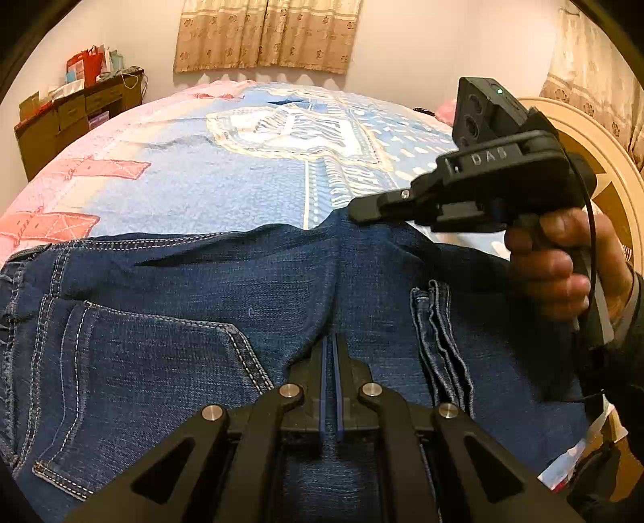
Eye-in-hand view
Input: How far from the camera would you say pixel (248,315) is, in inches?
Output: about 4.6 in
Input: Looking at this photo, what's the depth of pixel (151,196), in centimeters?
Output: about 19.6 cm
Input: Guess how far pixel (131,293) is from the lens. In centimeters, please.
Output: about 11.3 cm
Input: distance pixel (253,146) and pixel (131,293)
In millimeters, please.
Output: about 275 mm
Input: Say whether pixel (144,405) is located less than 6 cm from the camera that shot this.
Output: no
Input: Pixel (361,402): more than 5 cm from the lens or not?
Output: yes
